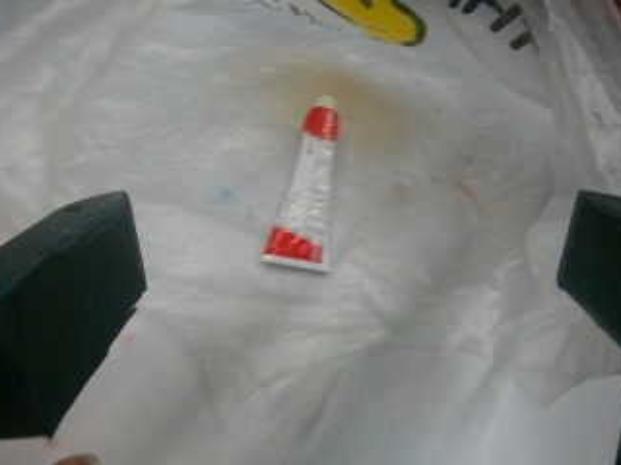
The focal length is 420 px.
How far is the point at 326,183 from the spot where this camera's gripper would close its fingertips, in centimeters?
13.5

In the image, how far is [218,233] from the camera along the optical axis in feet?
0.73

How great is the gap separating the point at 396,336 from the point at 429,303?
27 mm

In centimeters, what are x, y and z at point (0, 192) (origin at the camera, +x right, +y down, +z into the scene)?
(-15.8, -2.0, 22.1)

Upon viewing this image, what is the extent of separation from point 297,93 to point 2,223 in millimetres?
197

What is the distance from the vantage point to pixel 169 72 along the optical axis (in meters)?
0.30

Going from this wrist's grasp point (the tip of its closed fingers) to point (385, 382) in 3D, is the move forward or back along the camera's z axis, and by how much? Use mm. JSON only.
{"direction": "forward", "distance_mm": 75}

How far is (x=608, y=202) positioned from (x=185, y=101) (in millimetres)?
265

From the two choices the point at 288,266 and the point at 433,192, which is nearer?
the point at 288,266

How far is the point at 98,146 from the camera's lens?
0.815ft

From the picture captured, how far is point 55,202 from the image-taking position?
0.22 metres

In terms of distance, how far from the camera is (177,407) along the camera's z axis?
0.17m

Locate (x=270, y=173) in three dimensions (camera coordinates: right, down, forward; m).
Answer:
(-0.023, -0.035, 0.254)

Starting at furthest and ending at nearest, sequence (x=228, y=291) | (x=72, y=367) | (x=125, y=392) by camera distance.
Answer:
(x=228, y=291) → (x=125, y=392) → (x=72, y=367)

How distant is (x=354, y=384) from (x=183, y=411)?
70 millimetres

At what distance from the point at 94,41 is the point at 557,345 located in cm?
36.1

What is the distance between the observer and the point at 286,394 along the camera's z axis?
0.575 feet

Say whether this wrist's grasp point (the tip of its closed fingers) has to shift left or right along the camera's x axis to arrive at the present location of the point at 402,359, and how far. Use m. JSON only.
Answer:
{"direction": "right", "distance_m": 0.032}

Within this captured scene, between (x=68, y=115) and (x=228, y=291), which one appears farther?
(x=68, y=115)

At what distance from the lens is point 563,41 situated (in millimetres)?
156

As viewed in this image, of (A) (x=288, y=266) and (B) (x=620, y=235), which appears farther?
(A) (x=288, y=266)

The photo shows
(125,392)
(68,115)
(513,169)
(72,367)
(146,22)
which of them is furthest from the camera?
(146,22)

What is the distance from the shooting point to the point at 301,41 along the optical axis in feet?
1.18

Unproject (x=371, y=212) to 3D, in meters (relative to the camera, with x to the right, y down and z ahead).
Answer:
(0.036, -0.012, 0.245)

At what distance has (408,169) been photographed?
273 mm

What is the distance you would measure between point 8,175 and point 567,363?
30.0 centimetres

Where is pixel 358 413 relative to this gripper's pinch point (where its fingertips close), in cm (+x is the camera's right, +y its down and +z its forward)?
(1.0, 8.0, 6.6)
